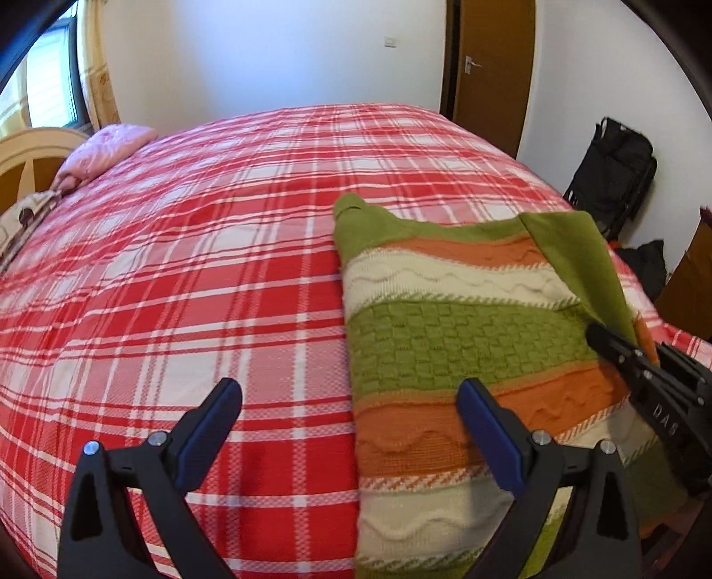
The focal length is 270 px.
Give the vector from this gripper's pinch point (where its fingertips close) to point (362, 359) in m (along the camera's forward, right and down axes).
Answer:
(0.011, 0.007, -0.006)

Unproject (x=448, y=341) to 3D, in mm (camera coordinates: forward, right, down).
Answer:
(137, 53, 20)

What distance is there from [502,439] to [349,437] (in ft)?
0.308

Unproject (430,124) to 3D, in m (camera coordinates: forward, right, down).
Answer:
(0.618, 0.228, -0.499)

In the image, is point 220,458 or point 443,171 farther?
point 443,171

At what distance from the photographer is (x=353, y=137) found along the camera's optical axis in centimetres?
52.9

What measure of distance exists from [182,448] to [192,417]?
0.056ft

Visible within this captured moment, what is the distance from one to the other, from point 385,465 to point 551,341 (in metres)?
0.126

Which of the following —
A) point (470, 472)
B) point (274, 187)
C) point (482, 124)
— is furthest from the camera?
point (482, 124)

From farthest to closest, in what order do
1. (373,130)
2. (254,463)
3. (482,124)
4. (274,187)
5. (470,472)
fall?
(482,124) > (373,130) > (274,187) > (254,463) > (470,472)

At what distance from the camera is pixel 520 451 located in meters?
0.061

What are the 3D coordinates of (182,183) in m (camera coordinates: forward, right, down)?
(0.401, -0.307, -0.222)

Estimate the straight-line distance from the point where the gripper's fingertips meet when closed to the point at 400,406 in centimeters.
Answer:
3.0

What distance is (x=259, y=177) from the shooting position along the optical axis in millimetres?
367

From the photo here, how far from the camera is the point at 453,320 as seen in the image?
0.146 metres

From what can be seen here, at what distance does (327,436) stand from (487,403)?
9.3cm

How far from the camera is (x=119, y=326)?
19.0 cm

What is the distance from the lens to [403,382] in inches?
4.96

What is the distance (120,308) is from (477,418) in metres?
0.307

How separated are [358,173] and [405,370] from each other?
330 mm

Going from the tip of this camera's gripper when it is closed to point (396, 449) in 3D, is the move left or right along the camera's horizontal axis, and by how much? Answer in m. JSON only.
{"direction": "right", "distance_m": 0.022}

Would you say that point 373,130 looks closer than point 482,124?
Yes

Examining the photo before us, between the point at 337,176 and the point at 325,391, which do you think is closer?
the point at 325,391

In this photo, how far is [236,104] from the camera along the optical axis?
1524 millimetres

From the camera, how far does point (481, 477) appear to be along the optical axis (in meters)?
0.098

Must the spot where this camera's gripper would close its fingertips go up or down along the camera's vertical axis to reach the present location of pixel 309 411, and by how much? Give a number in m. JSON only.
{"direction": "down", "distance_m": 0.030}

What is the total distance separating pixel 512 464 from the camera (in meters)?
0.060
